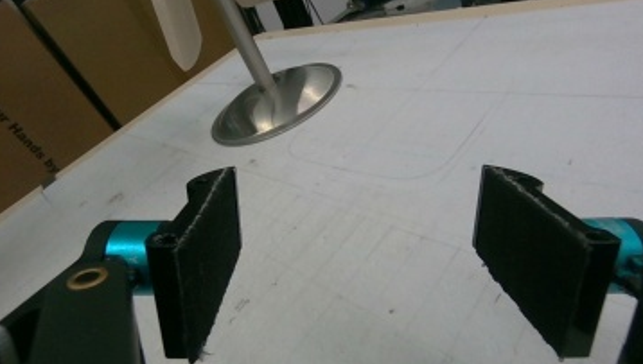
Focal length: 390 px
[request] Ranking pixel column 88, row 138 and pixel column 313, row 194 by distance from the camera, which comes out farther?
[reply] Pixel column 88, row 138.
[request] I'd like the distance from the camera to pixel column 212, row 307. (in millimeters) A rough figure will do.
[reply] 82 mm.
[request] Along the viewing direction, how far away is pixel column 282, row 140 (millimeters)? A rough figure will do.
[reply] 337 mm.
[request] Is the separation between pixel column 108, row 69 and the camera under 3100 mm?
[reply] Yes.
